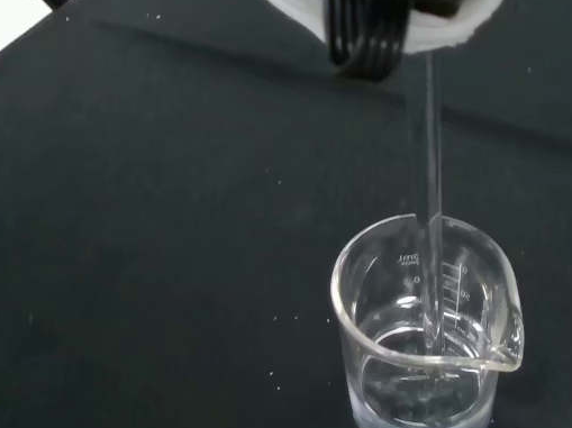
Say the depth of the surface at 92,147. Roughly is fine.
Roughly 47 centimetres
Say the depth of the surface at 37,330. Roughly is fine.
Roughly 38 centimetres
Say the depth of the surface at 165,164. Roughly is fine.
Roughly 45 centimetres
